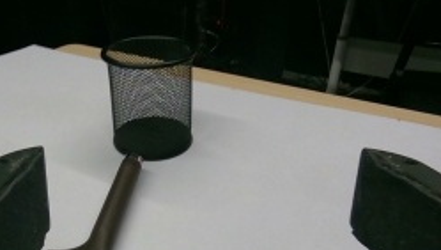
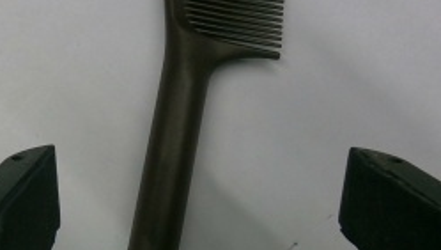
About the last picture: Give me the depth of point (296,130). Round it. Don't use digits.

sixteen centimetres

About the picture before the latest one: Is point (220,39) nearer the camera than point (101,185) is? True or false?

false

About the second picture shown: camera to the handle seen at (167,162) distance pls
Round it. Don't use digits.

fourteen centimetres

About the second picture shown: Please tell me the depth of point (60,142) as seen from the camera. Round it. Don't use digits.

fifteen centimetres

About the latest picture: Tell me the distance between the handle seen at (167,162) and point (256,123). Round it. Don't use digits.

four centimetres

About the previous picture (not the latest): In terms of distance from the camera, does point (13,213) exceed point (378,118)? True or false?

false

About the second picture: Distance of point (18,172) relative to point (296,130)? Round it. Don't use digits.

eleven centimetres

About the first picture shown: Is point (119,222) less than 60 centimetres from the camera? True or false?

true

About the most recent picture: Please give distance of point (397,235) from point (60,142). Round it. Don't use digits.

twelve centimetres

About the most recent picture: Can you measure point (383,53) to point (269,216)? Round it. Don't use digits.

eight centimetres

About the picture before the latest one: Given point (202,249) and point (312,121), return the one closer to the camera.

point (202,249)

